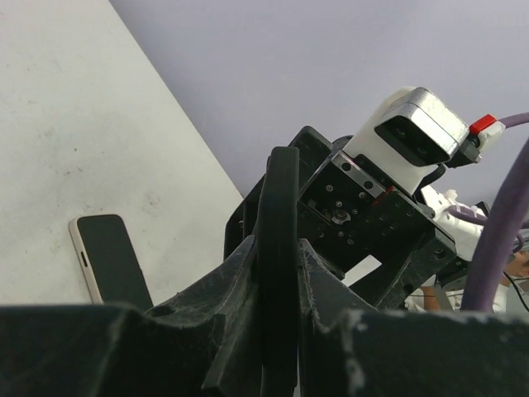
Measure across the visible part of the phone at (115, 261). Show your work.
Real size ≈ 6.8 cm
Edges: (83, 273), (135, 255)
Apparent size = √((135 − 83)² + (273 − 255)²) = 55 px
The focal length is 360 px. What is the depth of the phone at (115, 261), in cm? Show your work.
Distance from the camera = focal length × real size ÷ apparent size = 360 × 6.8 ÷ 55 = 44.5 cm
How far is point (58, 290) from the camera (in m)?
0.380
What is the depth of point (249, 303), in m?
0.091
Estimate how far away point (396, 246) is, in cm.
25.7
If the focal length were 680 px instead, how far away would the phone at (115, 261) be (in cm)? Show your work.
Distance from the camera = focal length × real size ÷ apparent size = 680 × 6.8 ÷ 55 = 84.1 cm
